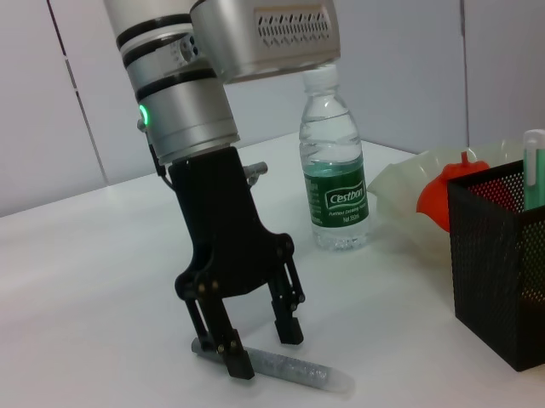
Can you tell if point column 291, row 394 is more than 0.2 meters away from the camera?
yes
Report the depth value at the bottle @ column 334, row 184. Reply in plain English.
The camera is separated from the bottle @ column 334, row 184 by 0.484 meters.
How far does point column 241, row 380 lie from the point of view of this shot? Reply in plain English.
The photo places point column 241, row 380 at a depth of 0.364 meters.
